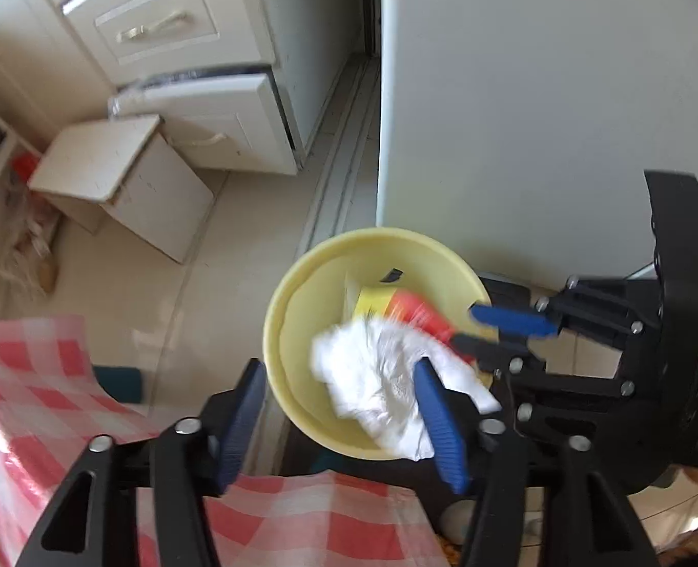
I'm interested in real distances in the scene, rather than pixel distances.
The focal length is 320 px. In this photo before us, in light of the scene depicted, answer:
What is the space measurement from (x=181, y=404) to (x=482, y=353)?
555mm

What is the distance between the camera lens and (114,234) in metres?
0.624

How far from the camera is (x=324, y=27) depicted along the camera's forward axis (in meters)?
0.449

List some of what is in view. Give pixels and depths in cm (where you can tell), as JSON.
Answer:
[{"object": "yellow bin", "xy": [289, 321], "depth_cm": 31.1}, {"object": "white stool", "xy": [120, 183], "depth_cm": 36.1}, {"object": "red-checked table", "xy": [33, 398]}, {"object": "white crumpled tissue", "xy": [381, 377]}, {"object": "grey fridge", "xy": [545, 106], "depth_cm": 16.3}]

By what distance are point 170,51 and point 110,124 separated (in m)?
0.215

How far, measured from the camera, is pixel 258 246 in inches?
23.37

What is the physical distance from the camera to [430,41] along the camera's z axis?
0.480ft

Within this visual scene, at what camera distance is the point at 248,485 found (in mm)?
264

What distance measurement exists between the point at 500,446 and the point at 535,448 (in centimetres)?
1.6

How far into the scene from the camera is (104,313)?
1.858ft

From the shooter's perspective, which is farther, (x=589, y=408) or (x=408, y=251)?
(x=408, y=251)

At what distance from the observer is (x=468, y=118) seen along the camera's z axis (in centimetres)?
20.1

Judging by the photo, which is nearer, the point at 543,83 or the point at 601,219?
the point at 543,83

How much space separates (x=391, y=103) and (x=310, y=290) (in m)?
0.199

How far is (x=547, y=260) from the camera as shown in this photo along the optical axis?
0.377 meters

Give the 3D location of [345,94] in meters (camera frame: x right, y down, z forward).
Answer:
(-0.005, -0.494, 0.720)

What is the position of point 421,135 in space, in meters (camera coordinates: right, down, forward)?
(0.060, -0.120, 0.232)

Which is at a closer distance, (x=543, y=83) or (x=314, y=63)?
(x=543, y=83)
